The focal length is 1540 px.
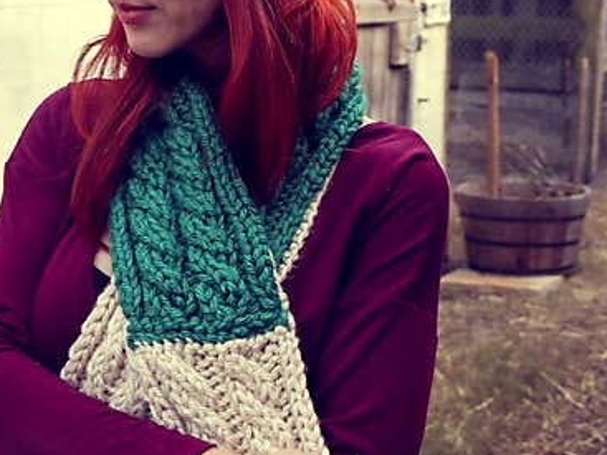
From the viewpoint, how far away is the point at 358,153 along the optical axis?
1713 mm

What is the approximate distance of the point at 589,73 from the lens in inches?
433

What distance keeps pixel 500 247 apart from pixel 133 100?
21.7 feet

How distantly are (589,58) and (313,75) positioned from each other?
9564 millimetres

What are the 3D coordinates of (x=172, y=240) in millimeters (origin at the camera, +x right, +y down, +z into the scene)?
(-143, 14, 1682)

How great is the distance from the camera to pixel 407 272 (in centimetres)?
167

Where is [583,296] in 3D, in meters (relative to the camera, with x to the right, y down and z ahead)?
(1.45, 0.36, 8.06)

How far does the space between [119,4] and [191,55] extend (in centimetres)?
12

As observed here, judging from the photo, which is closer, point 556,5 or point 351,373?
point 351,373

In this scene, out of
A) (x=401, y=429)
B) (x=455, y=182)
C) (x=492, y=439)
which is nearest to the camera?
(x=401, y=429)

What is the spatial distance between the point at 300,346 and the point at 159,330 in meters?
0.16

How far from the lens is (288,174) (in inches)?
67.6

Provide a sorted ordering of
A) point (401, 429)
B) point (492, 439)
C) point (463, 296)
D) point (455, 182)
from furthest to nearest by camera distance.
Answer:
point (455, 182), point (463, 296), point (492, 439), point (401, 429)

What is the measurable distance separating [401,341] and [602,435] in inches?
181

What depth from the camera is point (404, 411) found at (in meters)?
1.66

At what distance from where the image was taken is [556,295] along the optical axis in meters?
8.08

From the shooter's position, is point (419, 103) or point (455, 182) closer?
point (419, 103)

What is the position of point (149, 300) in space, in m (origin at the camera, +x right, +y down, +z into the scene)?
(-0.17, 0.08, 1.67)

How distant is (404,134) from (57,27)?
3.63 meters

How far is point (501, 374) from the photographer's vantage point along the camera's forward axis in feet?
21.7

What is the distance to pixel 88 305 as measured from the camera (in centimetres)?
174

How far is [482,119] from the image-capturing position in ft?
41.6
